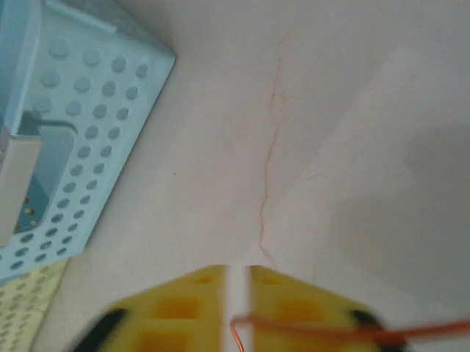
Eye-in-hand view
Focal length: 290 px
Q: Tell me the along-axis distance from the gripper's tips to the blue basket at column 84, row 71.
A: about 0.074 m
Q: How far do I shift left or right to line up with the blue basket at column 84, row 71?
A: 0.073 m left
